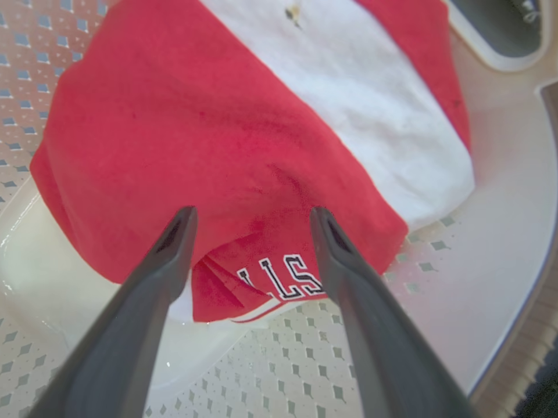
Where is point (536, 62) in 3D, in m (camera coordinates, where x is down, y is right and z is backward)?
(-0.048, 0.084, -0.097)

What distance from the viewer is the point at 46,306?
16.6cm

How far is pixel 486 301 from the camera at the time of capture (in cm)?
11.2

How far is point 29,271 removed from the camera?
0.161 meters

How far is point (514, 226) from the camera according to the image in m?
0.115

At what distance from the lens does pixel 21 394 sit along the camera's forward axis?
14.0cm

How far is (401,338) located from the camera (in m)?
0.064

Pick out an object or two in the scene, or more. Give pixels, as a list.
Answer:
- clothing (199, 128)

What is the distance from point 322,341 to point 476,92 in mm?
135

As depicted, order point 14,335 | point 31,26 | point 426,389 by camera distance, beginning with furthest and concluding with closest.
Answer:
point 14,335, point 31,26, point 426,389

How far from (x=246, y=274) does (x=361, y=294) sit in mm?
68

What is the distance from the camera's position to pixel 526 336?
99 mm

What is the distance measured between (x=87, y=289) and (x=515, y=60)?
0.797 feet

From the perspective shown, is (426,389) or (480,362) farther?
(480,362)

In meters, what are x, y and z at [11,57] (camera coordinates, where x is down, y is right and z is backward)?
(-0.063, -0.109, -0.099)

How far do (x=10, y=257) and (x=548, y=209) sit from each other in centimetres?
26.8

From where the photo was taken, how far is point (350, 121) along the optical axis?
0.344 ft

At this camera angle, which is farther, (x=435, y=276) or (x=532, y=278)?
(x=435, y=276)
